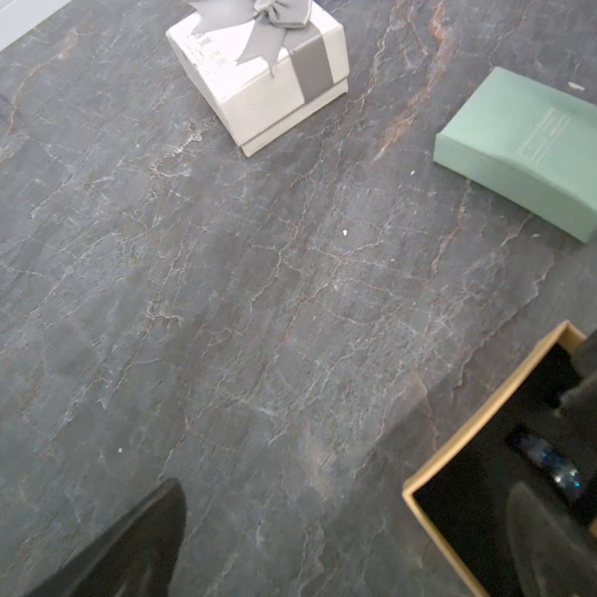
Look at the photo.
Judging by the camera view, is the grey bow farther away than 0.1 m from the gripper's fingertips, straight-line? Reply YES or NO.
YES
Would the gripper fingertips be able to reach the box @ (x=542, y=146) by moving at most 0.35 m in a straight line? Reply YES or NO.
YES
